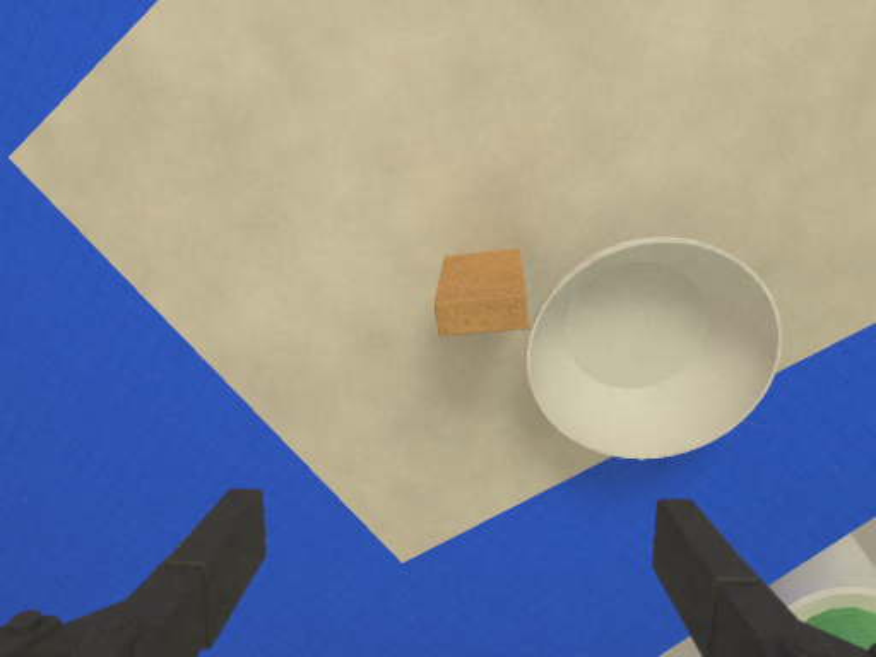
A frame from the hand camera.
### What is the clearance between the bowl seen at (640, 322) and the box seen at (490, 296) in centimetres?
0.7 cm

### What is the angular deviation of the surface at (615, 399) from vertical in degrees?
44°

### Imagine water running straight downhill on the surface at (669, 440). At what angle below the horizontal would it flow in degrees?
73°

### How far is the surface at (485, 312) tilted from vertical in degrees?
90°

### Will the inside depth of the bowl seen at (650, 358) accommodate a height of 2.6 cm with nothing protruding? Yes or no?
yes

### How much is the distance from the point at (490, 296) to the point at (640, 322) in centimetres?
11.3 cm

